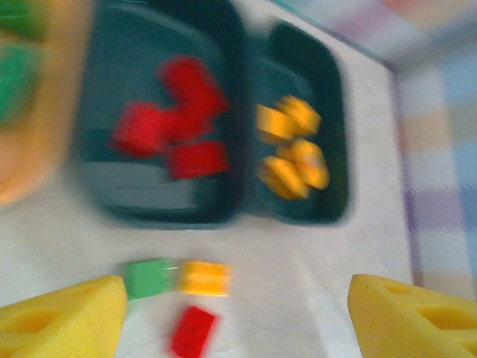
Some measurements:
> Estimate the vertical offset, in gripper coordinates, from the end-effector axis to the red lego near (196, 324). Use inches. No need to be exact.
down by 7 inches
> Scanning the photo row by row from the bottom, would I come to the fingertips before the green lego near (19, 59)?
yes
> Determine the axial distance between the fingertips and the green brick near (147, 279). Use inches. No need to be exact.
roughly 5 inches
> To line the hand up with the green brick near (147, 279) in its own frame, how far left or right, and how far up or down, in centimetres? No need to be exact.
left by 8 centimetres, down by 12 centimetres
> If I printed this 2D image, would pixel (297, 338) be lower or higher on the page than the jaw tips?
lower
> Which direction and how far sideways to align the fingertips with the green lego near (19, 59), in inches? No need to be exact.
left by 6 inches
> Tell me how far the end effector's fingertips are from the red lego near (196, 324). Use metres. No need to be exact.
roughly 0.21 metres
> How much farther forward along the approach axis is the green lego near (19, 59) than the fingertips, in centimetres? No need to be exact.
roughly 17 centimetres
